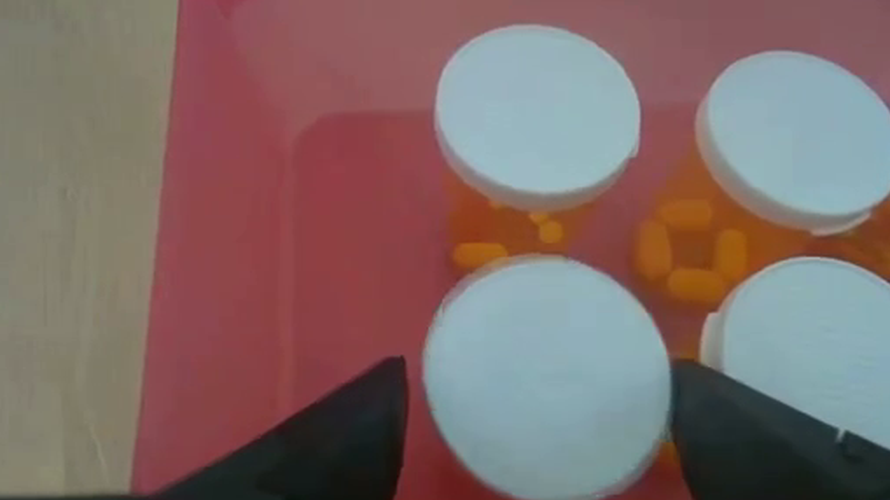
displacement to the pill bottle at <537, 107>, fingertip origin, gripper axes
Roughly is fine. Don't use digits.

two millimetres to the right, then fifty-three millimetres up, then thirty-three millimetres forward

